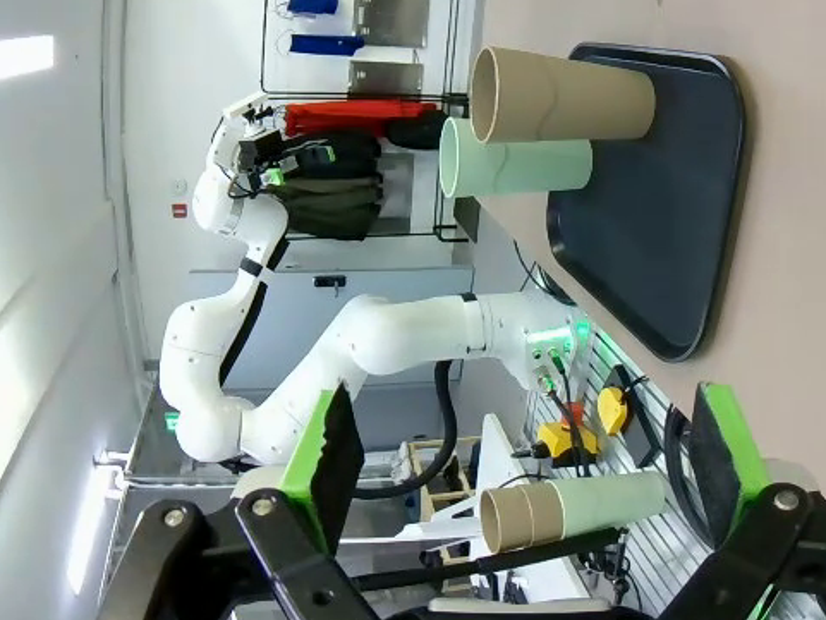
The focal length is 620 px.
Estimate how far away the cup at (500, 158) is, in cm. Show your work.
Real size ≈ 16.9 cm
Edges: (440, 158), (591, 158)
Size in the image = 591 − 440 = 151 px
Depth = focal length × real size / size in the image = 620 × 16.9 / 151 = 69.4 cm
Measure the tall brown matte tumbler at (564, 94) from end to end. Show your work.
Real size ≈ 17.0 cm
Edges: (471, 94), (653, 94)
Size in the image = 653 − 471 = 182 px
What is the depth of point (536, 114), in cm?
51.6
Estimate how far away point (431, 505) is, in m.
3.10
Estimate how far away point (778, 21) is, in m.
0.40
